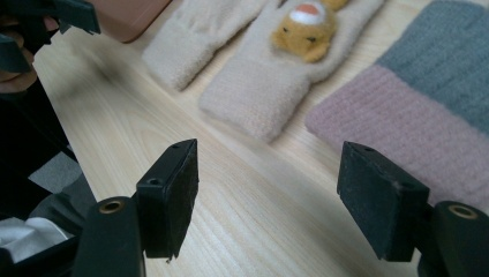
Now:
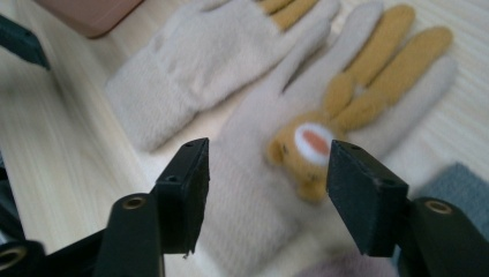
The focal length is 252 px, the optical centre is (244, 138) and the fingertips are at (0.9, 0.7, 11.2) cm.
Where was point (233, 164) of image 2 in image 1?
[247, 62]
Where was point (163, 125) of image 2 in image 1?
[189, 61]
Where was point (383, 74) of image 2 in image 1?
out of view
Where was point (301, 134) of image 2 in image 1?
[296, 9]
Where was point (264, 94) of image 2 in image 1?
[265, 14]
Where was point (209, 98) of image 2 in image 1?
[223, 35]
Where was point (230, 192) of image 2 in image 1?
[248, 77]
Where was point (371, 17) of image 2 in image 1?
out of view
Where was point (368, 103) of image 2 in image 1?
out of view
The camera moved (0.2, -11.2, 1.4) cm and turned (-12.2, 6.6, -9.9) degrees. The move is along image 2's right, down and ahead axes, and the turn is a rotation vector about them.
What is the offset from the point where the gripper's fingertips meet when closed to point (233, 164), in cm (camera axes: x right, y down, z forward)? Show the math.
In image 1: (247, 62)
Lens distortion: small
Without the rotation = (247, 62) rotated by (12.2, -6.6, 9.9) degrees = (236, -2)
Parallax in y = -2 - 164 = -166 px
Pixels from centre = -2 - 138 = -140 px
Depth = (focal length * move down - pixels from centre * move ahead) / parallax = (252 * (-11.2) - (-140) * 1.4) / (-166) = (-2822.4 - (-196)) / (-166) = -2626.4 / (-166) = 15.8 cm
Right of the camera = (x - centre x) * depth / focal length = (233 - 244) * 15.8 / 252 = -0.7 cm
Down from the camera = (y - centre y) * depth / focal length = (164 - 138) * 15.8 / 252 = 1.6 cm
Offset = (right, down, depth) - fingertips = (-0.7, 1.6, 15.8) - (0.9, 0.7, 11.2) = (-1.6, 0.9, 4.6) cm
Would closing now pinch that exact spot? no
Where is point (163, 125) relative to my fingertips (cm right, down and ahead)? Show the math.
In image 1: (189, 61)
Lens distortion: small
Without the rotation = (189, 61) rotated by (12.2, -6.6, 9.9) degrees = (172, -19)
Parallax in y = -19 - 125 = -144 px
Pixels from centre = -19 - 138 = -157 px
Depth = (focal length * move down - pixels from centre * move ahead) / parallax = (252 * (-11.2) - (-157) * 1.4) / (-144) = (-2822.4 - (-219.8)) / (-144) = -2602.6 / (-144) = 18.1 cm
Right of the camera = (x - centre x) * depth / focal length = (163 - 244) * 18.1 / 252 = -5.8 cm
Down from the camera = (y - centre y) * depth / focal length = (125 - 138) * 18.1 / 252 = -0.9 cm
Offset = (right, down, depth) - fingertips = (-5.8, -0.9, 18.1) - (0.9, 0.7, 11.2) = (-6.7, -1.6, 6.9) cm
Would closing now pinch that exact spot? no
